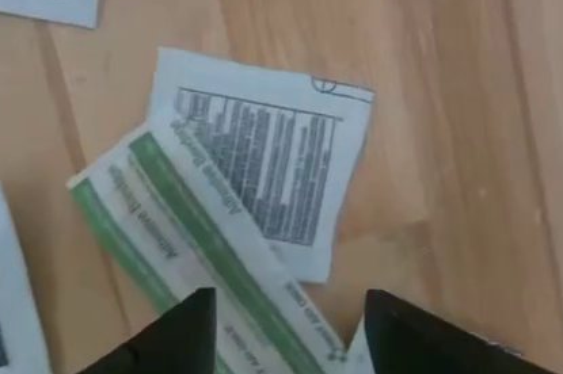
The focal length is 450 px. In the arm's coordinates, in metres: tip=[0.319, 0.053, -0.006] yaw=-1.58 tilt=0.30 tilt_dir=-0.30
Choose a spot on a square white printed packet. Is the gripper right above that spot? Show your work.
Square white printed packet: at (270, 156)
Spot straight below the gripper: (297, 296)
Offset right in the picture ≈ -0.007 m
Offset up in the picture ≈ 0.037 m
Picture right, in the arm's axes = (cos(yaw), sin(yaw)) = (cos(-1.58), sin(-1.58)) = (-0.009, -1.000)
Picture up, in the arm's axes = (-sin(yaw), cos(yaw)) = (1.000, -0.009)
Move = offset right × picture right + offset up × picture up = -0.007 × (-0.009, -1.000) + 0.037 × (1.000, -0.009) = (0.037, 0.007) m
Goal = tip + move = (0.319, 0.053) + (0.037, 0.007) = (0.356, 0.060) m
Distance to move = √(0.037² + 0.007²) = 0.038 m
Lined up (within 0.02 m)? 0.038 ≥ 0.02, so no
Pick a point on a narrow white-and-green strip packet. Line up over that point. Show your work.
Narrow white-and-green strip packet: at (202, 278)
Spot straight below the gripper: (297, 296)
Offset right in the picture ≈ -0.025 m
Offset up in the picture ≈ 0.006 m
Picture right, in the arm's axes = (cos(yaw), sin(yaw)) = (cos(-1.58), sin(-1.58)) = (-0.009, -1.000)
Picture up, in the arm's axes = (-sin(yaw), cos(yaw)) = (1.000, -0.009)
Move = offset right × picture right + offset up × picture up = -0.025 × (-0.009, -1.000) + 0.006 × (1.000, -0.009) = (0.006, 0.025) m
Goal = tip + move = (0.319, 0.053) + (0.006, 0.025) = (0.325, 0.078) m
Distance to move = √(0.006² + 0.025²) = 0.026 m
Lined up to begin with (within 0.02 m)? 0.026 ≥ 0.02, so no
